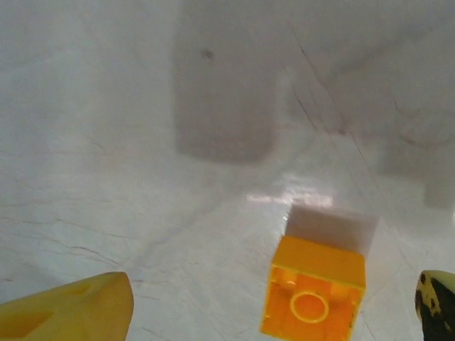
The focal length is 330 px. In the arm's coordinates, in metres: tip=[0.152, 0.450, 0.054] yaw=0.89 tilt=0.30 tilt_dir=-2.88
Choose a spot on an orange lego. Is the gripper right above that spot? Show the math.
Orange lego: at (317, 280)
Where the gripper would land: (288, 248)
Gap right in the image ≈ 0.011 m
Gap up in the image ≈ -0.013 m
Image right, in the arm's axes = (cos(yaw), sin(yaw)) = (cos(0.89), sin(0.89)) = (0.629, 0.777)
Image up, in the arm's axes = (-sin(yaw), cos(yaw)) = (-0.777, 0.629)
Move = gap right × image right + gap up × image up = 0.011 × (0.629, 0.777) + (-0.013) × (-0.777, 0.629) = (0.017, 0.000) m
New position = tip + move = (0.152, 0.450) + (0.017, 0.000) = (0.169, 0.450) m
Distance to move = √(0.017² + 0.000²) = 0.017 m
Lined up (within 0.02 m)? 0.017 < 0.02, so yes
